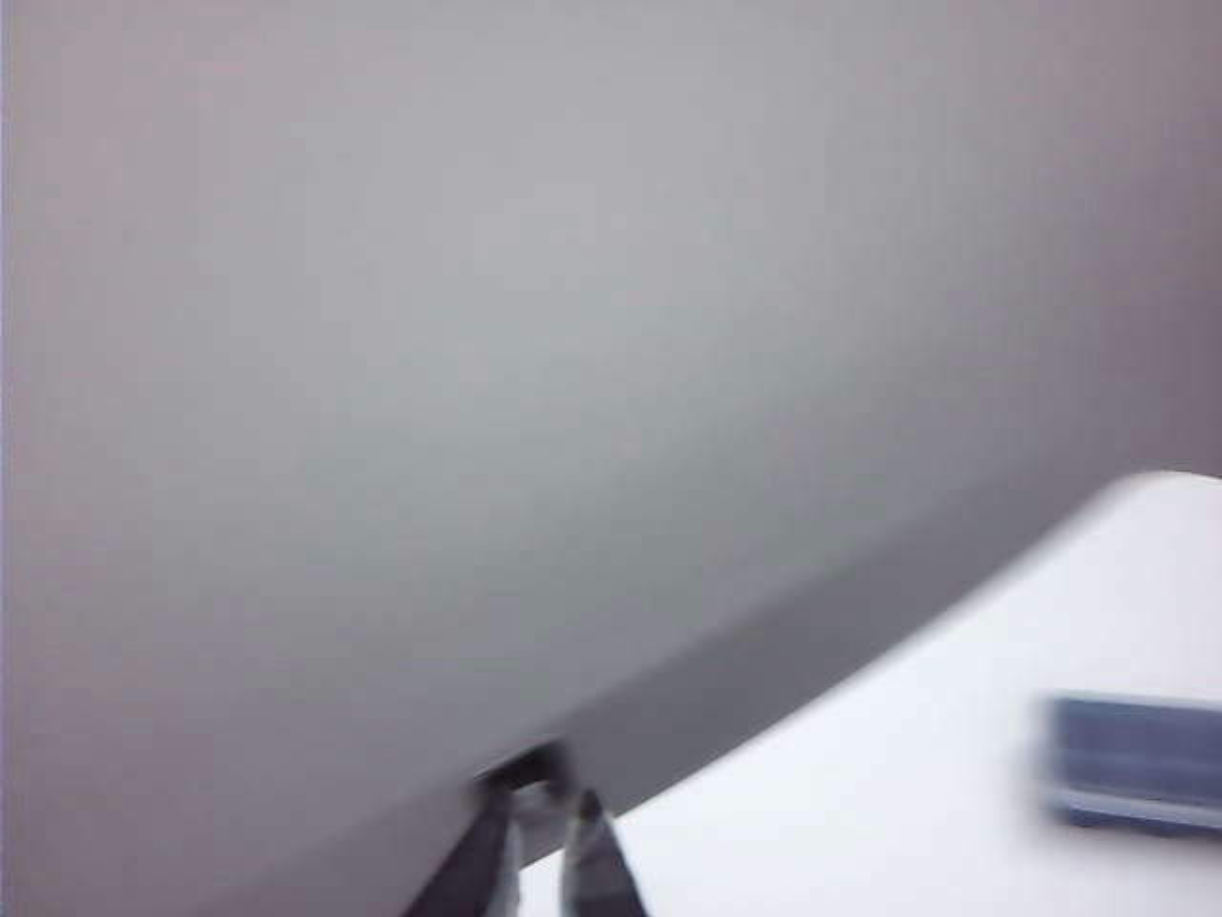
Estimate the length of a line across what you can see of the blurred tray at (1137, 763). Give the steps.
Real size ~ 6.3 cm
Edges: (1129, 825), (1138, 699)
Size in the image = sqrt((1138 - 1129)**2 + (825 - 699)**2) = 126 px
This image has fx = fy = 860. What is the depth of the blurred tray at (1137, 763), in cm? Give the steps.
Distance = focal length * real size / size in the image = 860 * 6.3 / 126 = 43.0 cm
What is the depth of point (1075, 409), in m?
1.006
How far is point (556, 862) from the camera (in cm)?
48.1
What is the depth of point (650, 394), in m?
0.777
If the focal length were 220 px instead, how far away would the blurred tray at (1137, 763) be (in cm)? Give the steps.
Distance = focal length * real size / size in the image = 220 * 6.3 / 126 = 11.0 cm
